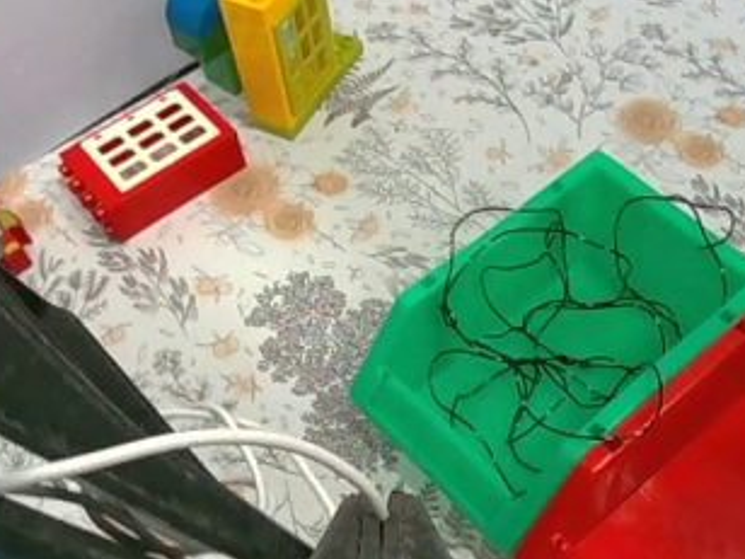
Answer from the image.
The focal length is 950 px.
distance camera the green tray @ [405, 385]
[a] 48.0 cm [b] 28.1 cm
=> a
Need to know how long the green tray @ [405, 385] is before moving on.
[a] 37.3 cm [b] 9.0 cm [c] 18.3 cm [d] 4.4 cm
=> c
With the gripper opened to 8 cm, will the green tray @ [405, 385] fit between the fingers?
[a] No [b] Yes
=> a
